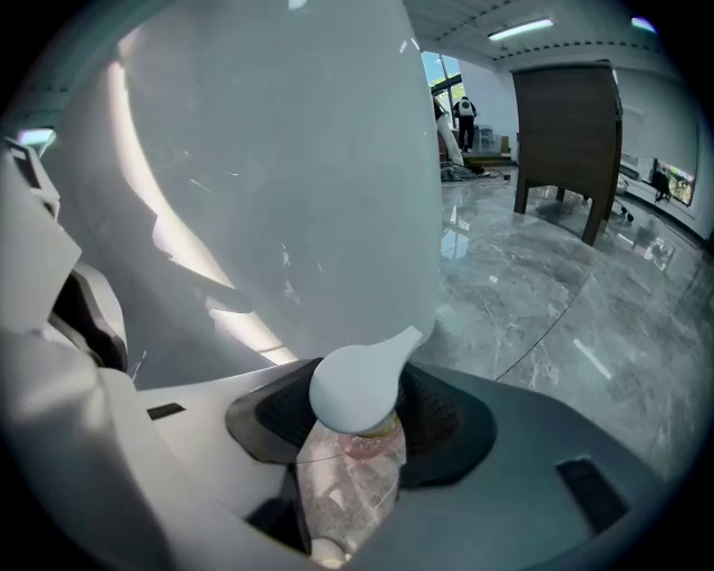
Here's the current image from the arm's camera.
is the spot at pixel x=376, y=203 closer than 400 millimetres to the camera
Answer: Yes
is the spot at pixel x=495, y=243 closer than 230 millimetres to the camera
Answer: No
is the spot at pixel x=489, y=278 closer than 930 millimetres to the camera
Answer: Yes
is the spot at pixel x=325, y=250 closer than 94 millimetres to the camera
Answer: No
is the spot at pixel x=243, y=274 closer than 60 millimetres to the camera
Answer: No
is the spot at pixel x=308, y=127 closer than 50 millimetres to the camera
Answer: No
